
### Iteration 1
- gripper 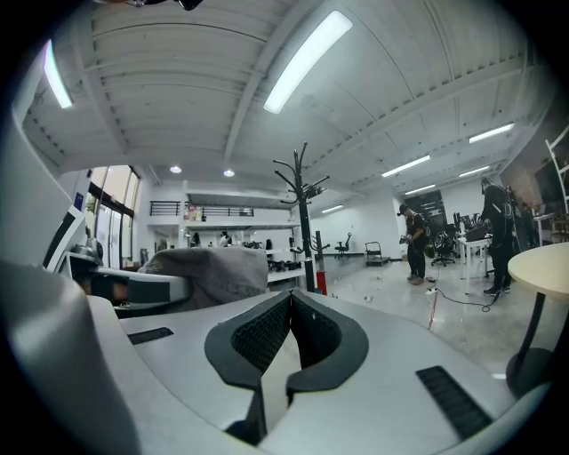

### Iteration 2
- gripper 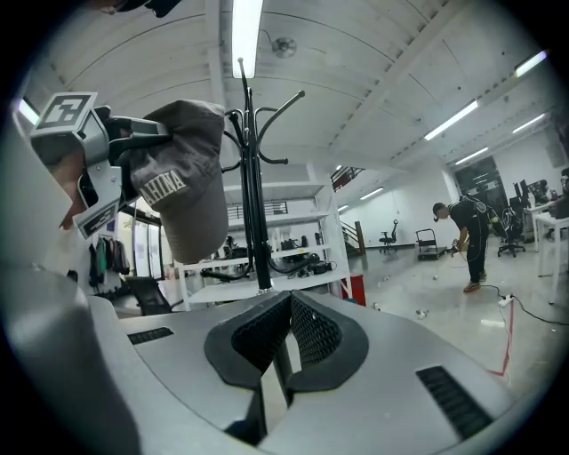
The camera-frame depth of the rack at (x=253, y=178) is thirty-one centimetres.
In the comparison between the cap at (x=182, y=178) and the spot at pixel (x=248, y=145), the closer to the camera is the cap at (x=182, y=178).
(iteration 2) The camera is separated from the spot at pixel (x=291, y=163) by two hundred seventeen centimetres.
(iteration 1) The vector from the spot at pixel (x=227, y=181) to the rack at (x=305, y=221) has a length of two hundred seventy-eight centimetres.
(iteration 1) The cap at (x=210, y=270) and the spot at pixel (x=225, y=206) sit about two hundred twenty-two centimetres from each other.
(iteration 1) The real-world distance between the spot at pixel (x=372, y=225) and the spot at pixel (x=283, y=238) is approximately three hundred forty-one centimetres.
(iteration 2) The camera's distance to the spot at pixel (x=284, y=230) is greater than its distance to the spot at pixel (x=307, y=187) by four hundred fifty-nine centimetres.
